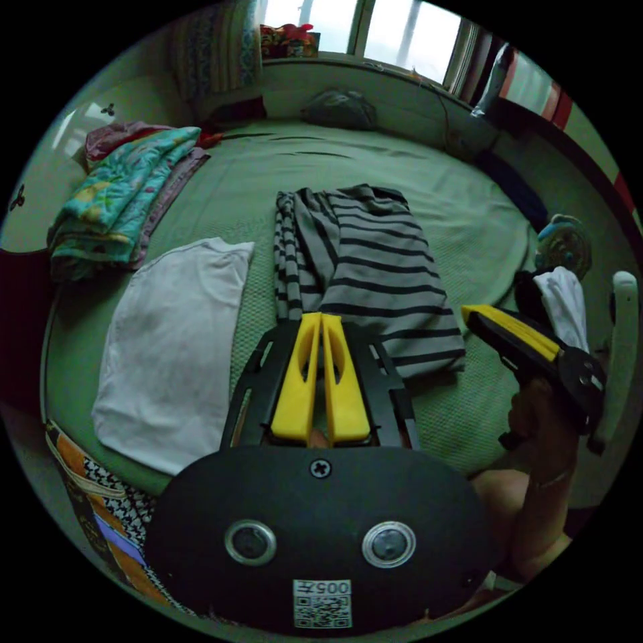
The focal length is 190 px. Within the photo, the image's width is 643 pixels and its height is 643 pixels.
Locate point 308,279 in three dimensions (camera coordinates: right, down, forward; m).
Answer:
(-0.020, -0.060, 0.231)

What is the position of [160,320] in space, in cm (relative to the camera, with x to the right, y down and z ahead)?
(-24.8, -1.0, 22.0)

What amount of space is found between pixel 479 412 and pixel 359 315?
10.48 inches

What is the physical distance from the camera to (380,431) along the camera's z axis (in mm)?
61

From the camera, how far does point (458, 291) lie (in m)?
0.293

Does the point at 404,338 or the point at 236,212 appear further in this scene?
the point at 236,212

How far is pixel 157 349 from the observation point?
0.687ft

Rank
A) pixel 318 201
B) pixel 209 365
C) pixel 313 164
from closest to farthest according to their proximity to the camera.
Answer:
pixel 209 365
pixel 318 201
pixel 313 164

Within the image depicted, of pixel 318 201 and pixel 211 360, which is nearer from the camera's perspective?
pixel 211 360

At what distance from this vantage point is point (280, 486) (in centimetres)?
4.1

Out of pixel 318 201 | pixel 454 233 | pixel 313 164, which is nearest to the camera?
pixel 318 201

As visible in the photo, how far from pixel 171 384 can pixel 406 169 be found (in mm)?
853

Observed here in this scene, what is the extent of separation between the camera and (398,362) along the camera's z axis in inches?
8.65

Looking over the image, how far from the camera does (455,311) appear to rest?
276mm

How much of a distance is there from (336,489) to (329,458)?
1.0 centimetres

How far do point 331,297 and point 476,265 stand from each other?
0.371m

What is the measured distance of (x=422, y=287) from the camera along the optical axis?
256 millimetres

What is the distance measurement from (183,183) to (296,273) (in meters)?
0.529

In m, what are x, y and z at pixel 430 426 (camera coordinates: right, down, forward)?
(0.151, 0.141, 0.219)

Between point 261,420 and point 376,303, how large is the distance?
198 mm

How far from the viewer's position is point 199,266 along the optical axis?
0.848 feet

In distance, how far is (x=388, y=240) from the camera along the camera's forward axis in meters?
0.269

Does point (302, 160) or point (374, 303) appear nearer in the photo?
point (374, 303)
